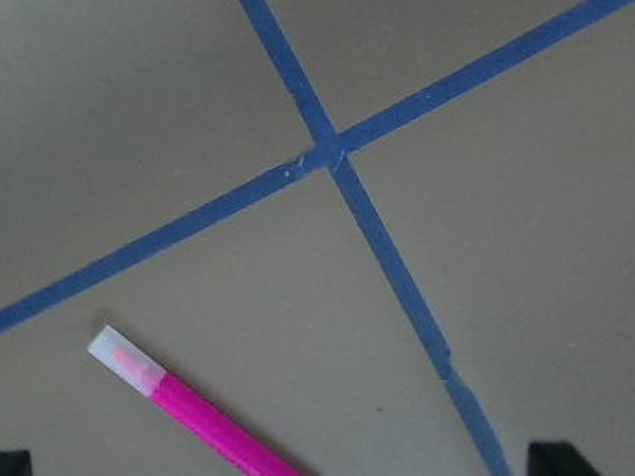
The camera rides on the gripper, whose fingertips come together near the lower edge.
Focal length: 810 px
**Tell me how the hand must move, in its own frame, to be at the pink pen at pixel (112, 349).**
Left 6.1 cm, down 4.9 cm and forward 21.7 cm.

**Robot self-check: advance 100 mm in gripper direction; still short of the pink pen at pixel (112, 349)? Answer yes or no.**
Yes.

